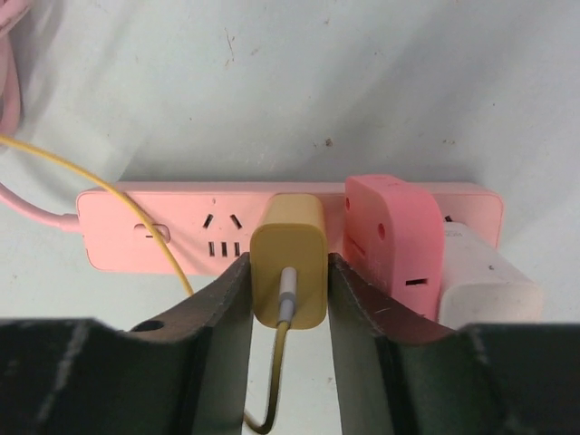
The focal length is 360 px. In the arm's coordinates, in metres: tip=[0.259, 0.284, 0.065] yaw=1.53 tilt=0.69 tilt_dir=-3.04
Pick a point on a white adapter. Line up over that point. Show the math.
White adapter: at (484, 290)
Where the gripper would land: (291, 259)
Error right in the image ≈ 0.066 m
Error up in the image ≈ 0.001 m
Image right, in the arm's axes = (cos(yaw), sin(yaw)) = (cos(1.53), sin(1.53)) = (0.041, 0.999)
Image up, in the arm's axes = (-sin(yaw), cos(yaw)) = (-0.999, 0.041)
Move = error right * image right + error up * image up = 0.066 * (0.041, 0.999) + 0.001 * (-0.999, 0.041) = (0.002, 0.066) m
Goal = tip + move = (0.259, 0.284) + (0.002, 0.066) = (0.261, 0.350) m
Length of the move = sqrt(0.002^2 + 0.066^2) = 0.066 m
Lined up before the move (within 0.02 m)? 0.066 >= 0.02, so no
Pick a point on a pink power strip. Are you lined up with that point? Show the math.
Pink power strip: at (206, 221)
Where the gripper would land: (291, 259)
Error right in the image ≈ -0.043 m
Error up in the image ≈ 0.012 m
Image right, in the arm's axes = (cos(yaw), sin(yaw)) = (cos(1.53), sin(1.53)) = (0.041, 0.999)
Image up, in the arm's axes = (-sin(yaw), cos(yaw)) = (-0.999, 0.041)
Move = error right * image right + error up * image up = -0.043 * (0.041, 0.999) + 0.012 * (-0.999, 0.041) = (-0.014, -0.042) m
Goal = tip + move = (0.259, 0.284) + (-0.014, -0.042) = (0.245, 0.242) m
Length of the move = sqrt((-0.014)^2 + (-0.042)^2) = 0.044 m
Lined up (within 0.02 m)? 0.044 >= 0.02, so no
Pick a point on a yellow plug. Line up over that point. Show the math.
Yellow plug: at (288, 239)
Where the gripper would land: (291, 259)
Error right in the image ≈ 0.002 m
Error up in the image ≈ 0.015 m
Image right, in the arm's axes = (cos(yaw), sin(yaw)) = (cos(1.53), sin(1.53)) = (0.041, 0.999)
Image up, in the arm's axes = (-sin(yaw), cos(yaw)) = (-0.999, 0.041)
Move = error right * image right + error up * image up = 0.002 * (0.041, 0.999) + 0.015 * (-0.999, 0.041) = (-0.015, 0.003) m
Goal = tip + move = (0.259, 0.284) + (-0.015, 0.003) = (0.244, 0.287) m
Length of the move = sqrt((-0.015)^2 + 0.003^2) = 0.015 m
Lined up before the move (within 0.02 m)? 0.015 < 0.02, so yes
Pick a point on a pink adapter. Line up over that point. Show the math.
Pink adapter: at (393, 219)
Where the gripper would land: (291, 259)
Error right in the image ≈ 0.036 m
Error up in the image ≈ 0.024 m
Image right, in the arm's axes = (cos(yaw), sin(yaw)) = (cos(1.53), sin(1.53)) = (0.041, 0.999)
Image up, in the arm's axes = (-sin(yaw), cos(yaw)) = (-0.999, 0.041)
Move = error right * image right + error up * image up = 0.036 * (0.041, 0.999) + 0.024 * (-0.999, 0.041) = (-0.022, 0.037) m
Goal = tip + move = (0.259, 0.284) + (-0.022, 0.037) = (0.237, 0.321) m
Length of the move = sqrt((-0.022)^2 + 0.037^2) = 0.043 m
Lined up before the move (within 0.02 m)? 0.043 >= 0.02, so no
